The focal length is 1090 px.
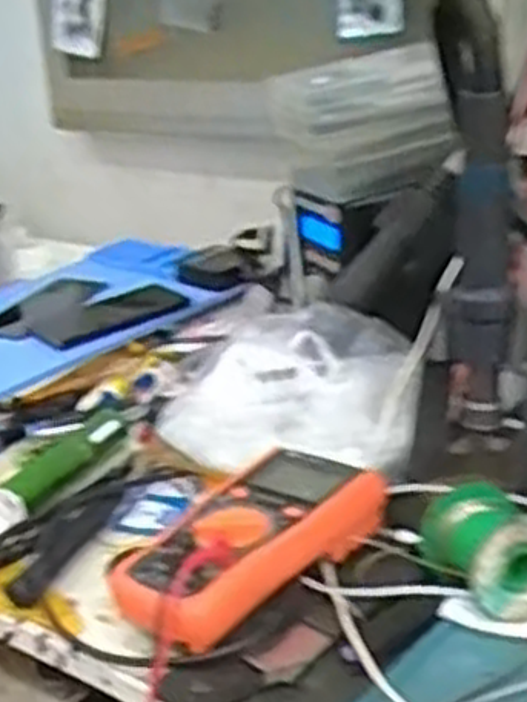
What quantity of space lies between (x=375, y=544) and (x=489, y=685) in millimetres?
162

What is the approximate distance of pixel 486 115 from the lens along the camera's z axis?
681mm

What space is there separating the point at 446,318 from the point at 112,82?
2.520 ft

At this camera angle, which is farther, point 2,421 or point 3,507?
point 2,421

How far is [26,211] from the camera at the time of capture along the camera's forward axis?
1.445 m

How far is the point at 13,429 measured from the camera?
0.938 meters

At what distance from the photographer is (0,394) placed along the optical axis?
0.982 meters

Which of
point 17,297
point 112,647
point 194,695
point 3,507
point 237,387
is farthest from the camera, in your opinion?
point 17,297

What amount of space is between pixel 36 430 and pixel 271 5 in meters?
0.575

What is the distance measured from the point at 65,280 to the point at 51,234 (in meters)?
0.239

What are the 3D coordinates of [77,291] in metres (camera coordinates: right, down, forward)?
(-0.214, -0.069, 1.256)

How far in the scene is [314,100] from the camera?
0.914m

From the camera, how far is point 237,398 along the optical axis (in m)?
0.871

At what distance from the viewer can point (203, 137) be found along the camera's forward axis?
1.403m

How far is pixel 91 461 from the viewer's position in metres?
0.856

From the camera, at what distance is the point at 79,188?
57.07 inches

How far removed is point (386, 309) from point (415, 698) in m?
0.395

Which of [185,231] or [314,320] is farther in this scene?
[185,231]

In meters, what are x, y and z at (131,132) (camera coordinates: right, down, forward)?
(-0.169, -0.275, 1.412)

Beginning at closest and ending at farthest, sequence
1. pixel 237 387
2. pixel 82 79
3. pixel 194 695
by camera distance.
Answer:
pixel 194 695
pixel 237 387
pixel 82 79

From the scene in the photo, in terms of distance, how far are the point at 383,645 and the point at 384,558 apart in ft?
0.370

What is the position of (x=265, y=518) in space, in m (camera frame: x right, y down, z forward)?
(0.001, 0.105, 0.680)

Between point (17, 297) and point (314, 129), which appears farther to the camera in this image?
point (17, 297)
